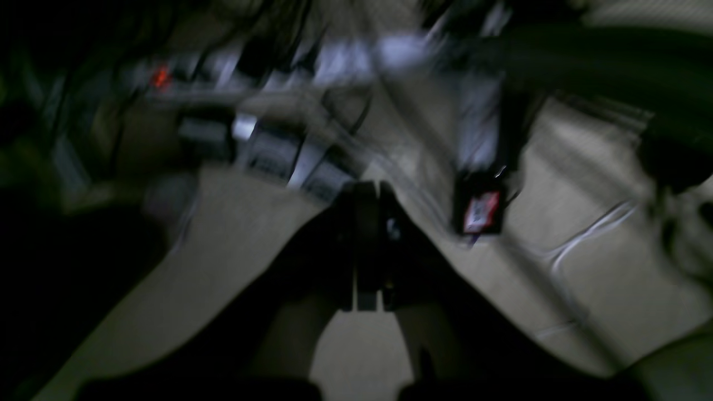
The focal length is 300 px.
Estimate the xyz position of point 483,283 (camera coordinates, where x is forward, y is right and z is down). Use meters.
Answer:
(0.797, 0.319, 0.211)

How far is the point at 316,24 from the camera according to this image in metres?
0.47

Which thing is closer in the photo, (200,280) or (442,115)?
(442,115)

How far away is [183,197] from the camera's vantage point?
2.086 ft

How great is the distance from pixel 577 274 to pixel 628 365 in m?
0.41

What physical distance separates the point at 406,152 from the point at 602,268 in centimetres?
58.9

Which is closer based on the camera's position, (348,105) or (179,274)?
(348,105)

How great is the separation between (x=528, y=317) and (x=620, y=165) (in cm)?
46.1

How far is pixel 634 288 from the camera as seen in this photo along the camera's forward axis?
767 millimetres

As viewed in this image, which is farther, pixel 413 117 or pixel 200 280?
pixel 200 280

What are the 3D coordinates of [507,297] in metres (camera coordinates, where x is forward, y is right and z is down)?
(0.815, 0.392, 0.254)

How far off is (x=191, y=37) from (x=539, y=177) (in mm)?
718

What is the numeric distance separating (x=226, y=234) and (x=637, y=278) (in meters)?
1.03

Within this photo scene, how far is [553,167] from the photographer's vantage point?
2.093 feet

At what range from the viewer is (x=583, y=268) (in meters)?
0.75

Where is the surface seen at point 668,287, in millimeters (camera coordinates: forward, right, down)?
(754, 776, 213)

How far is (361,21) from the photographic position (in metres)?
0.47

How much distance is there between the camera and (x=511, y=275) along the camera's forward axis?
2.561ft

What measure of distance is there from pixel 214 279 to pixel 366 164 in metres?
0.53

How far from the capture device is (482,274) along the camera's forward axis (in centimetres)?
78.2

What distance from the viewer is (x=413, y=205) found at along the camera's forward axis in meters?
0.68
